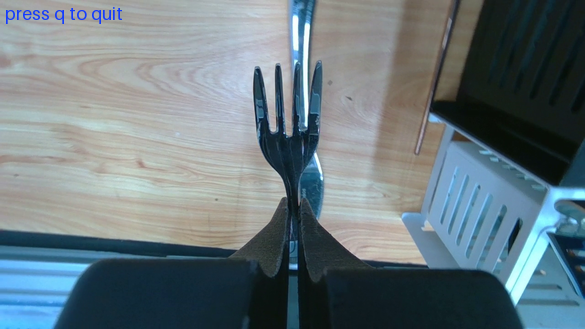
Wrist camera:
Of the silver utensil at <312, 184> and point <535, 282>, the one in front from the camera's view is point <535, 282>.
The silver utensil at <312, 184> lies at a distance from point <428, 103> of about 11.9 centimeters.
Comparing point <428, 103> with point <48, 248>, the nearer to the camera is point <428, 103>.
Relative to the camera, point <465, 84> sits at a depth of 22.4 centimeters.
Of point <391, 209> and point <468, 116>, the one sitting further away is point <391, 209>.
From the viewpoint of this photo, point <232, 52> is 22.2 centimeters away.
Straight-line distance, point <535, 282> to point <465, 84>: 14.3 centimeters.
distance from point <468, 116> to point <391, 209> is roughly 11.3 centimeters
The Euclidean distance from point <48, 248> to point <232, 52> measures 27.8 centimeters.
